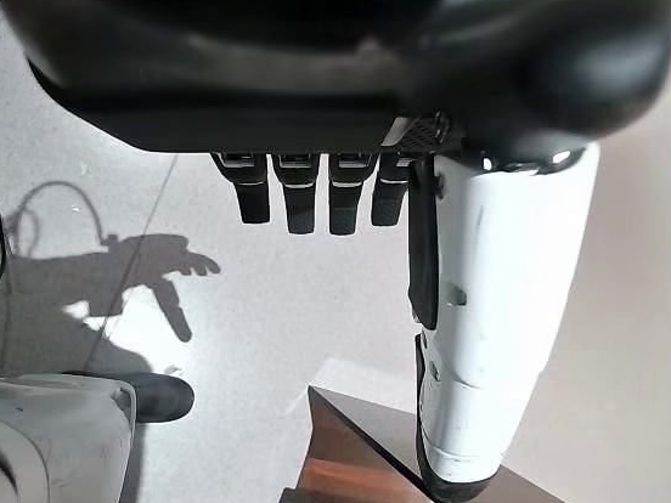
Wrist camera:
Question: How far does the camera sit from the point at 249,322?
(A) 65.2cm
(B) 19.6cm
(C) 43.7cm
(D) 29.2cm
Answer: (A)

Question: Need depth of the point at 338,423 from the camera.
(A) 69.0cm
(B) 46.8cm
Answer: (A)

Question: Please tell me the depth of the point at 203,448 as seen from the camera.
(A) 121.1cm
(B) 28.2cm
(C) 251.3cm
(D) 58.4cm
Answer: (D)

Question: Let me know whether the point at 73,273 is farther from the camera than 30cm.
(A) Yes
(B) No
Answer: (A)

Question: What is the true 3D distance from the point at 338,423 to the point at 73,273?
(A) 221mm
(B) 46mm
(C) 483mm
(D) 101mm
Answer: (C)

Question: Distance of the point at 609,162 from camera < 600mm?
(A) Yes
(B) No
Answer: (B)

